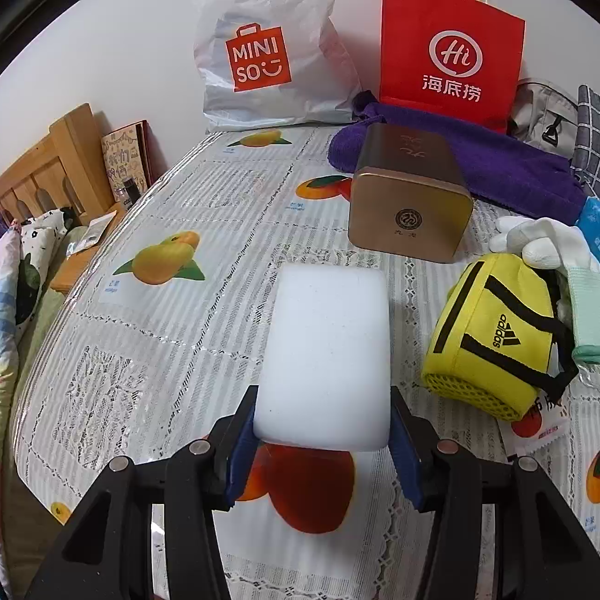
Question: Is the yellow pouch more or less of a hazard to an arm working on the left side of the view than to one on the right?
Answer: Less.

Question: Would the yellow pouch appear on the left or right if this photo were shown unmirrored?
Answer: Right.

